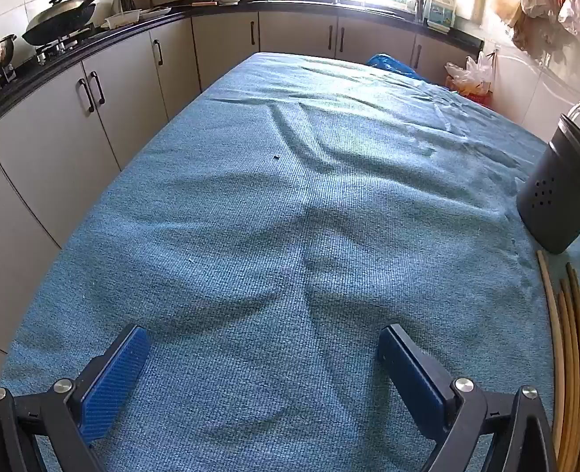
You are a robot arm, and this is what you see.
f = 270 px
how far the spot at (482, 151) from the spot at (142, 460)
Use inches. Tell me briefly.

It comes to 14.7 inches.

distance from the spot at (464, 288) to the spot at (59, 241)? Use inches. Tell me briefly.

It's about 37.7 inches.

Who's closer to the camera, the spot at (201, 34) or the spot at (464, 288)? Tell me briefly.

Looks like the spot at (464, 288).

Is the spot at (59, 241) further back in the scene than the spot at (482, 151)? Answer yes or no.

yes

Estimate the true distance between the spot at (201, 34) and the spot at (153, 266). Use inches. Tell me briefly.

That's roughly 57.2 inches.

